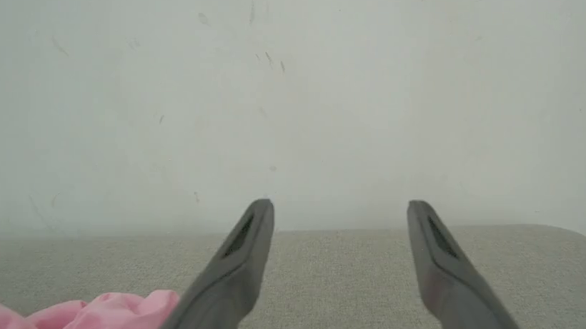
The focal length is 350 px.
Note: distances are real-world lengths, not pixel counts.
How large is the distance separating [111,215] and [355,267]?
42.6 cm

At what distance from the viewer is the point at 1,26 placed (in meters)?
0.487

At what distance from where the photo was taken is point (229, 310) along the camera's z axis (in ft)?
0.263

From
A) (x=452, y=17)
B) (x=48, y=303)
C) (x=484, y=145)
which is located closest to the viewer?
(x=48, y=303)

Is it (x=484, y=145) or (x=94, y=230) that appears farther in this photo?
(x=94, y=230)

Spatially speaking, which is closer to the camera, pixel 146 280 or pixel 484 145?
pixel 146 280

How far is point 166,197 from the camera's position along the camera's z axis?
0.575m

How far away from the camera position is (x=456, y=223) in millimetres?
542

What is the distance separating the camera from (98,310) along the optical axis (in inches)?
9.98

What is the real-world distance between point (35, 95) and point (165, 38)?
0.677 feet

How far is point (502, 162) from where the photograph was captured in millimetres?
498

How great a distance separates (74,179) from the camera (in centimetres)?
57.9

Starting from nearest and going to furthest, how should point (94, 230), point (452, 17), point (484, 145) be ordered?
point (452, 17) < point (484, 145) < point (94, 230)

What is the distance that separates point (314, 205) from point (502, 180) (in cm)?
29.3

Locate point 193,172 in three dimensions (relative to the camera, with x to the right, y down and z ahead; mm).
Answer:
(-146, 12, 551)

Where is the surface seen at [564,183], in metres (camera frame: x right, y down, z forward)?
(0.427, 0.030, 0.505)

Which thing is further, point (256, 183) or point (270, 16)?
point (256, 183)

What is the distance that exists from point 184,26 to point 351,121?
0.805ft

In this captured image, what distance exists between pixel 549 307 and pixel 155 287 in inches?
14.20

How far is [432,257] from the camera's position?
0.254 feet

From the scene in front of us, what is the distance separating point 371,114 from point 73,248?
401 mm

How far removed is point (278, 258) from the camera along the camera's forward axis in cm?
38.7

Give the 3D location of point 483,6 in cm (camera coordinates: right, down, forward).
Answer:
(24.1, -20.2, 42.0)
